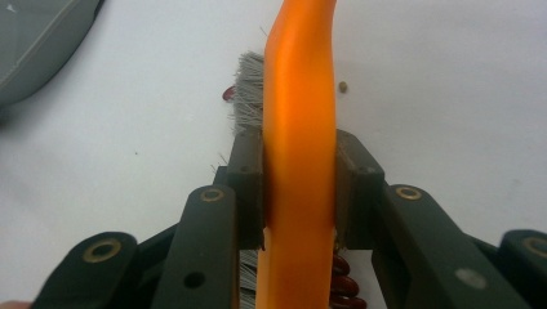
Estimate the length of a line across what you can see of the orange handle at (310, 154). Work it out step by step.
True size ~ 2.1 cm
Edges: (265, 153), (335, 155)
Size in the image = sqrt((335 - 265)**2 + (155 - 153)**2) = 70 px
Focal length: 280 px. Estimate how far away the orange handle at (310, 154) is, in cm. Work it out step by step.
Depth = focal length * true size / size in the image = 280 * 2.1 / 70 = 8.4 cm
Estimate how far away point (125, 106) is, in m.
0.194
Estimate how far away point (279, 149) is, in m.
0.079
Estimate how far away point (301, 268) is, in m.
0.081
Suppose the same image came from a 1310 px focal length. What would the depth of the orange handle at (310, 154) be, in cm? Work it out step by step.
Depth = focal length * true size / size in the image = 1310 * 2.1 / 70 = 39.3 cm
